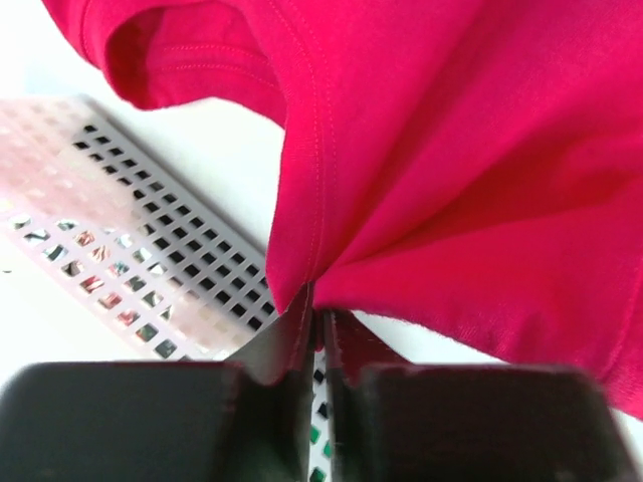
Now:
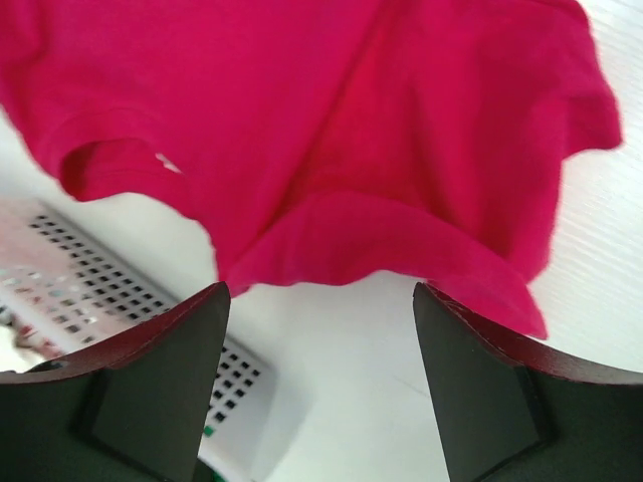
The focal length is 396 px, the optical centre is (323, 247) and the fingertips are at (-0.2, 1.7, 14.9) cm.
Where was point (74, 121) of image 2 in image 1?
out of view
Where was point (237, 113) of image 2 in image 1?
out of view
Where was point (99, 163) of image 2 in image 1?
[169, 47]
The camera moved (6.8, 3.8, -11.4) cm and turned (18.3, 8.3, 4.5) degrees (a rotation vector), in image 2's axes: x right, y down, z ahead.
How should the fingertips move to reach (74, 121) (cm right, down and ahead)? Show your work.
In image 1: out of view, so can't triangulate
Depth ≈ 27.4 cm
Right of the camera ≈ -17.5 cm
Down from the camera ≈ -8.9 cm
From the fingertips = (right, down, depth) - fingertips = (-17.5, -8.9, 27.4) - (-0.2, 1.7, 14.9) = (-17.3, -10.6, 12.5) cm
Between the fingers? no
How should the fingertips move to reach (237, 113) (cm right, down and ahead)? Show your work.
In image 1: out of view, so can't triangulate
Depth ≈ 23.9 cm
Right of the camera = (x - centre x) * depth / focal length = (237 - 323) * 23.9 / 396 = -5.2 cm
Down from the camera = (y - centre y) * depth / focal length = (113 - 247) * 23.9 / 396 = -8.1 cm
From the fingertips = (right, down, depth) - fingertips = (-5.2, -8.1, 23.9) - (-0.2, 1.7, 14.9) = (-5.0, -9.8, 9.0) cm
Between the fingers? no
